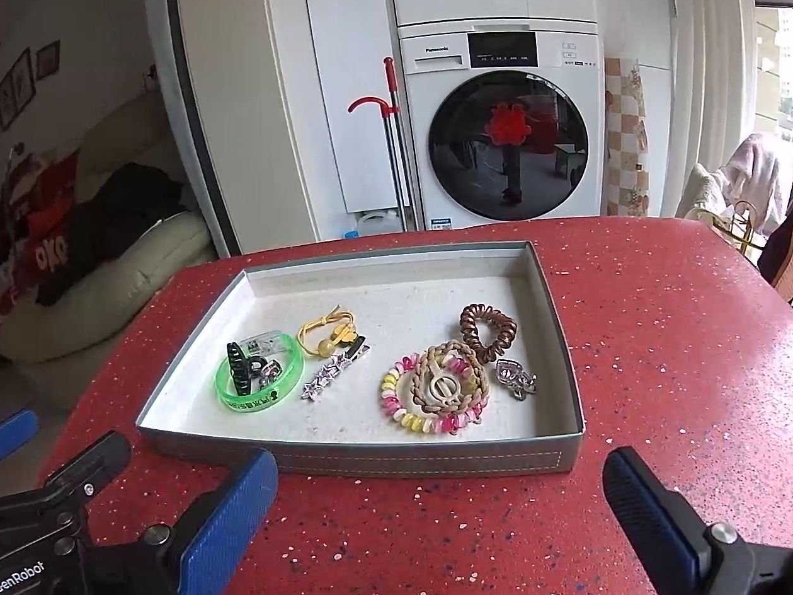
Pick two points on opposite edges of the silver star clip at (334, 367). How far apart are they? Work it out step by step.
Real size ≈ 6.5 cm
Opposite edges: (300, 398), (366, 340)
Size in the image = √((366 − 300)² + (398 − 340)²) = 88 px
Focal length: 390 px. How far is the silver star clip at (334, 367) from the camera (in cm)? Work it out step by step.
Distance = focal length × real size ÷ size in the image = 390 × 6.5 ÷ 88 = 28.8 cm
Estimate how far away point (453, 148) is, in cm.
108.1
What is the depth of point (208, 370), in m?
0.297
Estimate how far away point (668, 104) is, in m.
1.031
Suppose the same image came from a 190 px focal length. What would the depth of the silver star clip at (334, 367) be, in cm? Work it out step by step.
Distance = focal length × real size ÷ size in the image = 190 × 6.5 ÷ 88 = 14.0 cm
